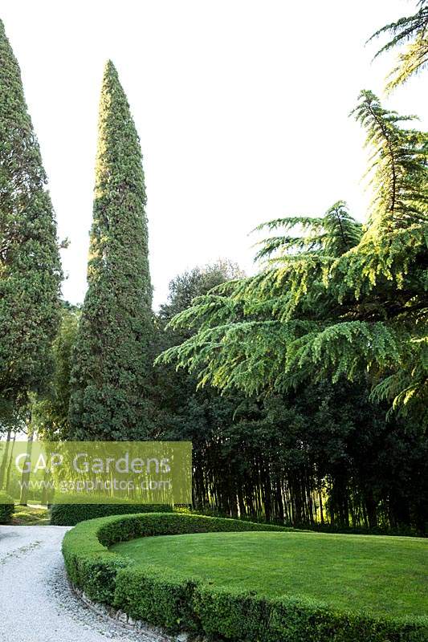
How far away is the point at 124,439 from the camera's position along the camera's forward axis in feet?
47.4

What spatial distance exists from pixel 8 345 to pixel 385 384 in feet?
28.9

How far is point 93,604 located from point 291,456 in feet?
28.4

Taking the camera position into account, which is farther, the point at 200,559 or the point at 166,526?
the point at 166,526

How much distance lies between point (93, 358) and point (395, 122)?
12.7 metres

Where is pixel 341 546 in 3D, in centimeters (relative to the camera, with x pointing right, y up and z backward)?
(183, -322, -744)

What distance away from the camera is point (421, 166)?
3674 millimetres

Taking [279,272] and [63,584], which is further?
[63,584]

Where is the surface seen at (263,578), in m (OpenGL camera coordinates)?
(0.50, -2.58, -5.20)

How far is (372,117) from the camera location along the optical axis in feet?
11.5

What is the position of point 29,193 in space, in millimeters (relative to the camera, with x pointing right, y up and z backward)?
(-5034, 3469, -14164)

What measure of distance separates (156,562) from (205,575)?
129 cm

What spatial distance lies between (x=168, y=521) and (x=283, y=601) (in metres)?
7.16

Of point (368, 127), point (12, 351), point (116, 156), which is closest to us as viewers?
point (368, 127)

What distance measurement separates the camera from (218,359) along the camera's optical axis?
12.8 ft

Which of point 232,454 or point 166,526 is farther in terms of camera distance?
point 232,454

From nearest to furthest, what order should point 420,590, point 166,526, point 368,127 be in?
point 368,127 → point 420,590 → point 166,526

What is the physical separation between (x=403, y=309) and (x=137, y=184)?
1424 cm

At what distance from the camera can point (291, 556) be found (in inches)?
256

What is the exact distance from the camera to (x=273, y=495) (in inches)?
583

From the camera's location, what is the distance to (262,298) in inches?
158

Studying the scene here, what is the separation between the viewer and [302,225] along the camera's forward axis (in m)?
4.46

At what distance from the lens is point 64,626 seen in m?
4.75
